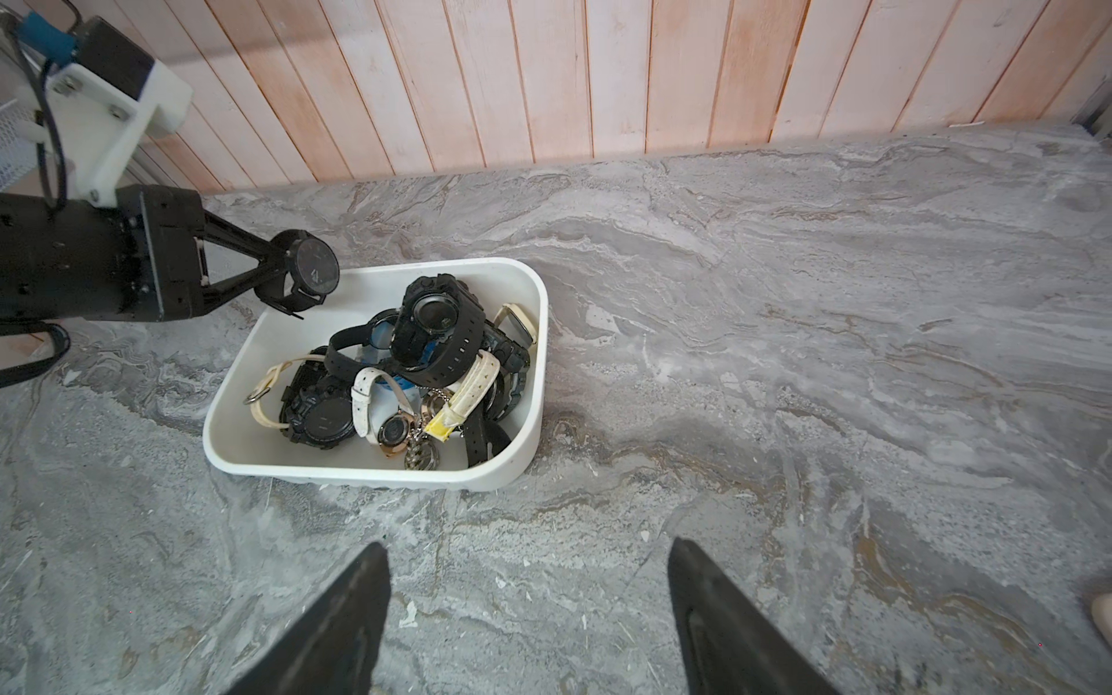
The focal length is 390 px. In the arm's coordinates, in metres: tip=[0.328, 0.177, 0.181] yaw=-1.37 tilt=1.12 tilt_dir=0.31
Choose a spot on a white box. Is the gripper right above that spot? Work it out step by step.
White box: at (361, 472)
Spot straight below the gripper: (596, 620)
Error right in the image ≈ -0.128 m
Error up in the image ≈ 0.065 m
Image right, in the arm's axes = (cos(yaw), sin(yaw)) = (cos(-1.37), sin(-1.37)) = (0.199, -0.980)
Image up, in the arm's axes = (-sin(yaw), cos(yaw)) = (0.980, 0.199)
Move = error right · image right + error up · image up = -0.128 · (0.199, -0.980) + 0.065 · (0.980, 0.199) = (0.038, 0.138) m
New position = tip + move = (0.328, 0.177) + (0.038, 0.138) = (0.366, 0.315) m
Distance to move = √(0.038² + 0.138²) = 0.143 m
Lined up (within 0.02 m)? 0.143 ≥ 0.02, so no
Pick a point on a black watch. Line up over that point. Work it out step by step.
Black watch: at (313, 272)
Spot straight below the gripper: (596, 620)
Error right in the image ≈ -0.169 m
Error up in the image ≈ 0.181 m
Image right, in the arm's axes = (cos(yaw), sin(yaw)) = (cos(-1.37), sin(-1.37)) = (0.199, -0.980)
Image up, in the arm's axes = (-sin(yaw), cos(yaw)) = (0.980, 0.199)
Move = error right · image right + error up · image up = -0.169 · (0.199, -0.980) + 0.181 · (0.980, 0.199) = (0.144, 0.202) m
New position = tip + move = (0.328, 0.177) + (0.144, 0.202) = (0.472, 0.379) m
Distance to move = √(0.144² + 0.202²) = 0.248 m
Lined up already (within 0.02 m)? 0.248 ≥ 0.02, so no
